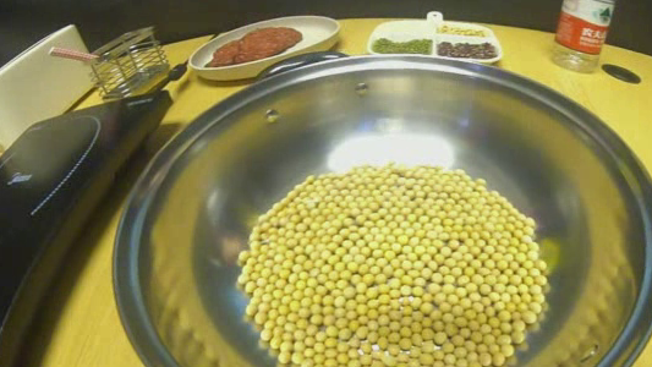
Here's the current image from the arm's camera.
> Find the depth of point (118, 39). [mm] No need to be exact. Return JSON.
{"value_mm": 504}
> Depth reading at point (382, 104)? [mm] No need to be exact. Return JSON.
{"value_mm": 246}
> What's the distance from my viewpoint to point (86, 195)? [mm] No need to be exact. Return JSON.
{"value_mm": 281}
